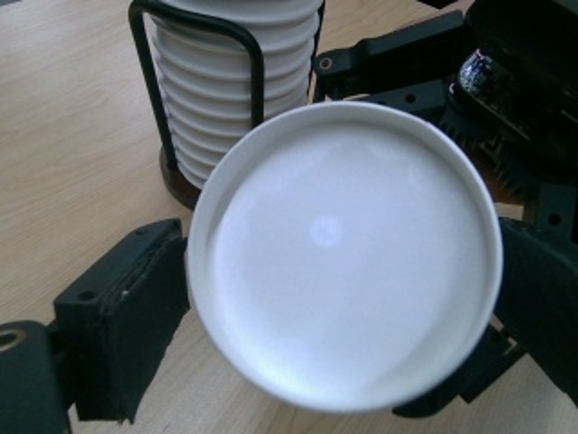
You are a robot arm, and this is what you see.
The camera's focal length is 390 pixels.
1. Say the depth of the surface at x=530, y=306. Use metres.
0.082 m
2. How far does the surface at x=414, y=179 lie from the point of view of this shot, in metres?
0.080 m
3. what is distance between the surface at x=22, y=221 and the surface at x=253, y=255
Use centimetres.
22.7 cm
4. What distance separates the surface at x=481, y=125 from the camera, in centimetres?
12.5 cm
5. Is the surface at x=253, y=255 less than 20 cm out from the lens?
yes
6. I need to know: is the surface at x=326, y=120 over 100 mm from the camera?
no
